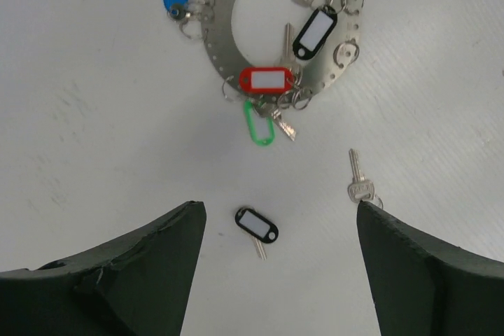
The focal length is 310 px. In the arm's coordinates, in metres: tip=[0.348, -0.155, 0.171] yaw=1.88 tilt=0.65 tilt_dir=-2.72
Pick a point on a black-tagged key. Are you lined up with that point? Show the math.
Black-tagged key: at (318, 27)
Going straight down, the gripper lands at: (295, 155)
Gap right in the picture ≈ 0.019 m
Gap up in the picture ≈ 0.112 m
Picture right, in the arm's axes = (cos(yaw), sin(yaw)) = (cos(1.88), sin(1.88)) = (-0.304, 0.953)
Picture up, in the arm's axes = (-sin(yaw), cos(yaw)) = (-0.953, -0.304)
Move = gap right × picture right + gap up × picture up = 0.019 × (-0.304, 0.953) + 0.112 × (-0.953, -0.304) = (-0.113, -0.016) m
Goal = tip + move = (0.348, -0.155) + (-0.113, -0.016) = (0.235, -0.171) m
Length of the move = √((-0.113)² + (-0.016)²) = 0.114 m
Lined up (within 0.02 m)? 0.114 ≥ 0.02, so no
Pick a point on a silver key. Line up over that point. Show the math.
Silver key: at (269, 111)
Going straight down, the gripper lands at: (295, 155)
Gap right in the picture ≈ -0.025 m
Gap up in the picture ≈ 0.041 m
Picture right, in the arm's axes = (cos(yaw), sin(yaw)) = (cos(1.88), sin(1.88)) = (-0.304, 0.953)
Picture up, in the arm's axes = (-sin(yaw), cos(yaw)) = (-0.953, -0.304)
Move = gap right × picture right + gap up × picture up = -0.025 × (-0.304, 0.953) + 0.041 × (-0.953, -0.304) = (-0.031, -0.036) m
Goal = tip + move = (0.348, -0.155) + (-0.031, -0.036) = (0.317, -0.191) m
Length of the move = √((-0.031)² + (-0.036)²) = 0.048 m
Lined up before the move (within 0.02 m)? 0.048 ≥ 0.02, so no
